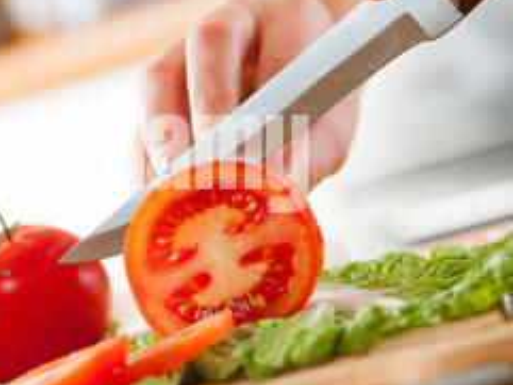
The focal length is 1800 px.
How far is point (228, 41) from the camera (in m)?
0.709
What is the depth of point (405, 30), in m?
0.621
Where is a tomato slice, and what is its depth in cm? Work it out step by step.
Pixel: (222, 247)
Edges: (126, 264), (318, 228)
Apparent span = sqrt((318 - 126)^2 + (264 - 228)^2) = 195 px
True span: about 6.8 cm
Distance from the camera = focal length * true span / apparent span = 1800 * 6.8 / 195 = 62.8 cm
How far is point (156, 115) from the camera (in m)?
0.726
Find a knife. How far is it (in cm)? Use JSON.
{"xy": [322, 75], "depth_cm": 63.5}
